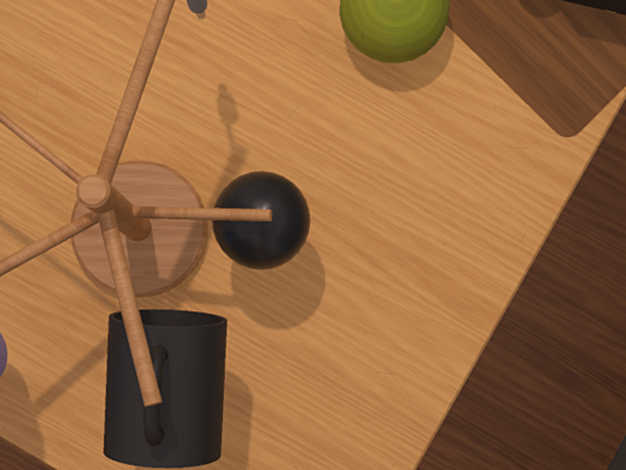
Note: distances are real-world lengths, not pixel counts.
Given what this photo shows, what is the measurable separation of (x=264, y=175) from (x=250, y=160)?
0.109 meters

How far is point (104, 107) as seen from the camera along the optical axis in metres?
1.064

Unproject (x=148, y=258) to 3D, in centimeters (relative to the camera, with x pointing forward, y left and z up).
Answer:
(103.9, 12.0, -1.7)

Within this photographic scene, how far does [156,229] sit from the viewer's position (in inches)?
41.00

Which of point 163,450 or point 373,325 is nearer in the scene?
point 163,450

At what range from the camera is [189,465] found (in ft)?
2.961

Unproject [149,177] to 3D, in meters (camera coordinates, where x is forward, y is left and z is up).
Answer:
(1.045, 0.120, 0.042)

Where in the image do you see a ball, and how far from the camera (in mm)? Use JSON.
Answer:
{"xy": [263, 235], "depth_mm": 936}

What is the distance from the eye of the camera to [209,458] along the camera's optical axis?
914 mm

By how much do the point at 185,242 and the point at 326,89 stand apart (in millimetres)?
155

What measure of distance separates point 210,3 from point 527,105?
0.815 ft

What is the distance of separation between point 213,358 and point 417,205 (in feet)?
0.746

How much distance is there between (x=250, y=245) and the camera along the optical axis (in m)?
0.940

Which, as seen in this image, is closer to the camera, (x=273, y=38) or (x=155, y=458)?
(x=155, y=458)

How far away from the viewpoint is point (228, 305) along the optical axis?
41.34 inches

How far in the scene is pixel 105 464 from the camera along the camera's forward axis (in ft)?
3.409

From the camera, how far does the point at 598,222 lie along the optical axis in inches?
74.45

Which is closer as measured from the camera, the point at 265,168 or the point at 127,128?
the point at 127,128
